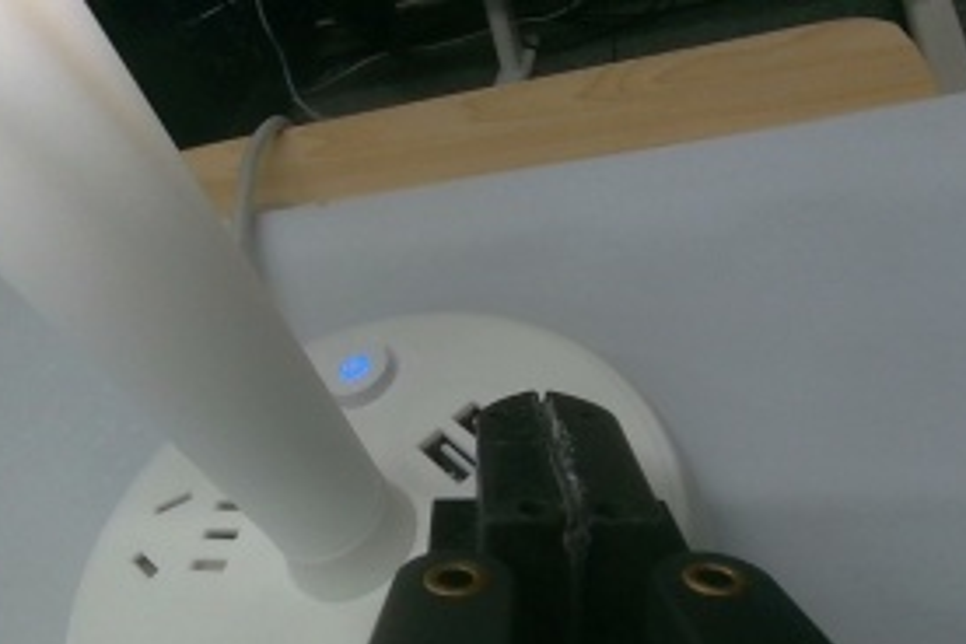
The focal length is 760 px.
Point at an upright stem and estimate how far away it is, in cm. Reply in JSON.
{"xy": [145, 264], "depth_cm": 7.8}
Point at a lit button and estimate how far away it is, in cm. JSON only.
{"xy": [355, 369], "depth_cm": 16.0}
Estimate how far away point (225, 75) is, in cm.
160.3
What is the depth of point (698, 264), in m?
0.197
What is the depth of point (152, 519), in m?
0.152
